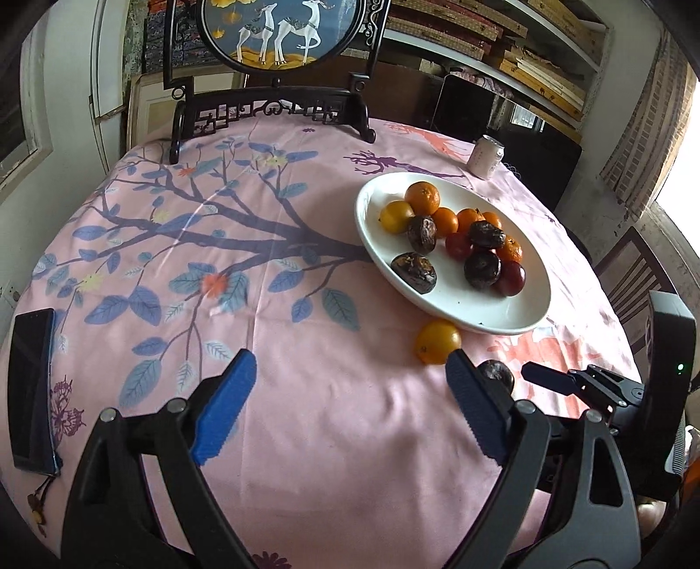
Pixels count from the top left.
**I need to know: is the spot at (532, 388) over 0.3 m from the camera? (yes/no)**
No

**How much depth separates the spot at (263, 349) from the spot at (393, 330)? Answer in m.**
About 0.034 m

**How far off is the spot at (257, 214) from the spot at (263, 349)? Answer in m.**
About 0.160 m

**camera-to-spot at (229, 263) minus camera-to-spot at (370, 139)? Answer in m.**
About -0.263 m

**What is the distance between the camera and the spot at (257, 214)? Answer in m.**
About 0.281 m

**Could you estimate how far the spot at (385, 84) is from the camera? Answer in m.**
About 0.951 m

